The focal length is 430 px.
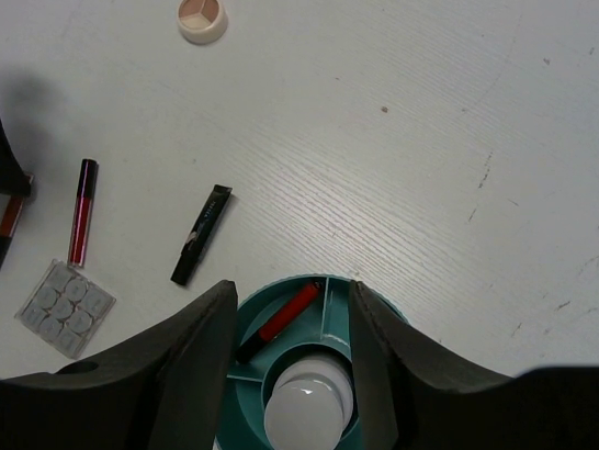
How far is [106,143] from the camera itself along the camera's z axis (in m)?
0.433

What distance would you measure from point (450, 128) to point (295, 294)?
22.0cm

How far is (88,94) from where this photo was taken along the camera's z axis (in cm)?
44.6

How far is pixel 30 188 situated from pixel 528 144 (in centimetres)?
46.9

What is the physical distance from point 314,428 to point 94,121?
0.385 m

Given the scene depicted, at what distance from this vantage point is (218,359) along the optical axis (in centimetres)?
12.1

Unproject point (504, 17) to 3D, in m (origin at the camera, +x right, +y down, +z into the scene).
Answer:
(0.198, -0.201, 0.415)

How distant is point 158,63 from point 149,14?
0.058 metres

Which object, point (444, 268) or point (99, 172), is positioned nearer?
point (444, 268)

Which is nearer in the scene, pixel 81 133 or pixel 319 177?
pixel 319 177

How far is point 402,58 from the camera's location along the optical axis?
16.44 inches

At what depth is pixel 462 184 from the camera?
386 millimetres

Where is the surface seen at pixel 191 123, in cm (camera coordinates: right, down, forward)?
(-10.6, -9.9, 42.7)

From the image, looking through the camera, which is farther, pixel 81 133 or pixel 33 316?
pixel 81 133

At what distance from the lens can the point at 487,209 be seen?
14.93 inches

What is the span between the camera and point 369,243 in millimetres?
384

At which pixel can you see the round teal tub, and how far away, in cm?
[326, 284], 28.8 cm

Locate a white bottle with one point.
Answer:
(307, 418)

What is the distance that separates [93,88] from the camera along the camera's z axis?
0.447 meters
